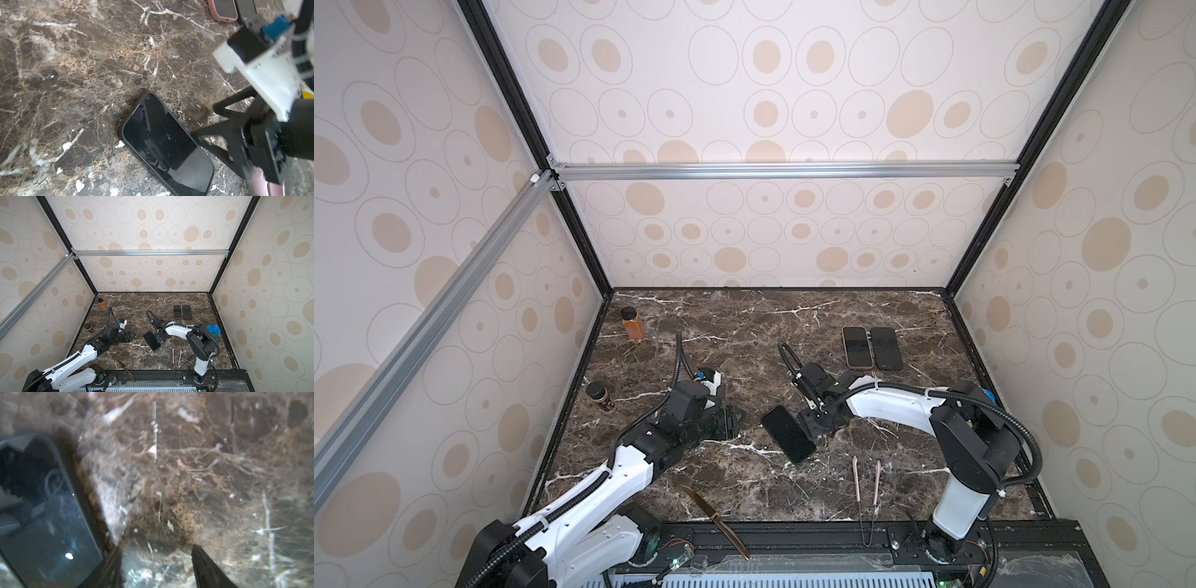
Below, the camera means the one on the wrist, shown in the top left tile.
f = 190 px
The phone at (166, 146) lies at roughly 249 mm from the camera.
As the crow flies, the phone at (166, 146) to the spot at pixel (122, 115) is 70 mm.
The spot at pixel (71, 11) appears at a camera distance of 211 mm.
